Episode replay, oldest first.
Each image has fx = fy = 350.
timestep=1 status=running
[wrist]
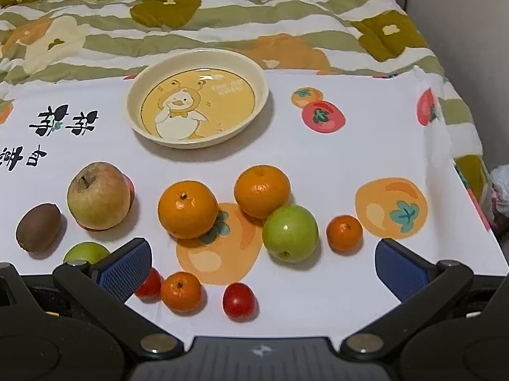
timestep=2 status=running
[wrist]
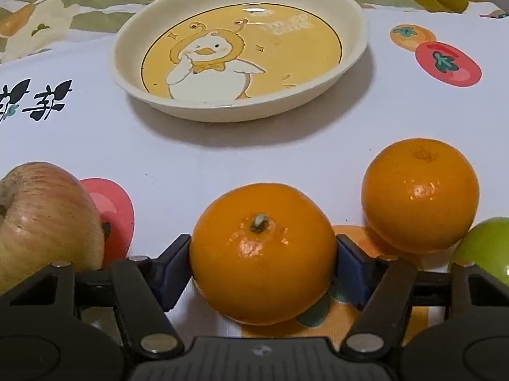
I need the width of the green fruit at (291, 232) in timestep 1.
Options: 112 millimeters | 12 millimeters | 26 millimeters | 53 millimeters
53 millimeters
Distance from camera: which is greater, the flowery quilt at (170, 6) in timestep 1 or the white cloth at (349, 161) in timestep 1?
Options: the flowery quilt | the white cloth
the flowery quilt
